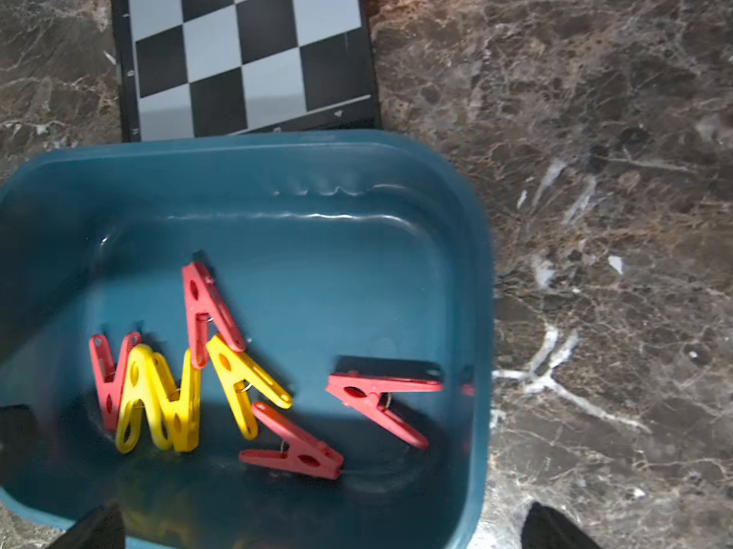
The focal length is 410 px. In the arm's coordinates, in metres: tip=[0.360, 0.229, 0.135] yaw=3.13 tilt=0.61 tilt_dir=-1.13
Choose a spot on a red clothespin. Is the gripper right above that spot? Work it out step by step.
Red clothespin: at (308, 457)
Going straight down, the gripper lands at: (386, 420)
Gap right in the picture ≈ -0.041 m
Gap up in the picture ≈ -0.021 m
Picture right, in the arm's axes = (cos(yaw), sin(yaw)) = (cos(3.13), sin(3.13)) = (-1.000, 0.012)
Picture up, in the arm's axes = (-sin(yaw), cos(yaw)) = (-0.012, -1.000)
Move = gap right × picture right + gap up × picture up = -0.041 × (-1.000, 0.012) + (-0.021) × (-0.012, -1.000) = (0.041, 0.021) m
Goal = tip + move = (0.360, 0.229) + (0.041, 0.021) = (0.401, 0.250) m
Length of the move = √(0.041² + 0.021²) = 0.046 m
Lined up (within 0.02 m)? 0.046 ≥ 0.02, so no
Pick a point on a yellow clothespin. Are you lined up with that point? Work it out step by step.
Yellow clothespin: at (236, 367)
Going straight down, the gripper lands at: (386, 420)
Gap right in the picture ≈ -0.080 m
Gap up in the picture ≈ 0.021 m
Picture right, in the arm's axes = (cos(yaw), sin(yaw)) = (cos(3.13), sin(3.13)) = (-1.000, 0.012)
Picture up, in the arm's axes = (-sin(yaw), cos(yaw)) = (-0.012, -1.000)
Move = gap right × picture right + gap up × picture up = -0.080 × (-1.000, 0.012) + 0.021 × (-0.012, -1.000) = (0.080, -0.022) m
Goal = tip + move = (0.360, 0.229) + (0.080, -0.022) = (0.440, 0.207) m
Length of the move = √(0.080² + (-0.022)²) = 0.083 m
Lined up (within 0.02 m)? 0.083 ≥ 0.02, so no
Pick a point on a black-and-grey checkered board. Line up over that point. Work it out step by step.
Black-and-grey checkered board: at (244, 53)
Going straight down, the gripper lands at: (386, 420)
Gap right in the picture ≈ -0.070 m
Gap up in the picture ≈ 0.175 m
Picture right, in the arm's axes = (cos(yaw), sin(yaw)) = (cos(3.13), sin(3.13)) = (-1.000, 0.012)
Picture up, in the arm's axes = (-sin(yaw), cos(yaw)) = (-0.012, -1.000)
Move = gap right × picture right + gap up × picture up = -0.070 × (-1.000, 0.012) + 0.175 × (-0.012, -1.000) = (0.068, -0.176) m
Goal = tip + move = (0.360, 0.229) + (0.068, -0.176) = (0.428, 0.053) m
Length of the move = √(0.068² + (-0.176)²) = 0.189 m
Lined up to begin with (within 0.02 m)? 0.189 ≥ 0.02, so no
